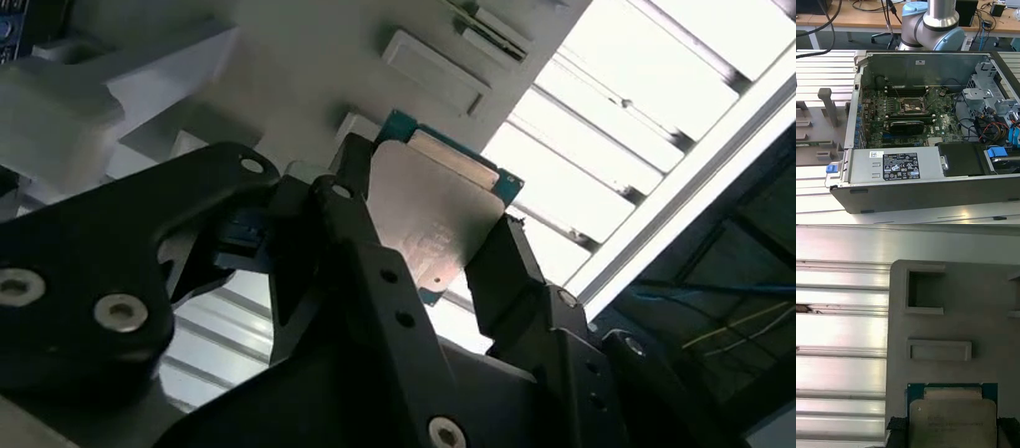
Query: What depth does the camera see the surface at column 824, row 307 at (centimeters)? Answer in JSON.
Result: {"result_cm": 28.8}
Query: What's the depth of the slotted aluminium table at column 835, row 225 in this frame (centimeters)? Answer in JSON.
Result: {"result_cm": 27.8}
Query: Is the cpu at column 952, row 436 nearer the camera than the surface at column 810, row 395, or is it the reverse? Answer in JSON.
Result: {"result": "cpu at column 952, row 436"}
Query: What's the distance to the grey fixture plate at column 997, row 348 from the camera position (centimeters)? Answer in JSON.
Result: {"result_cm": 27.4}
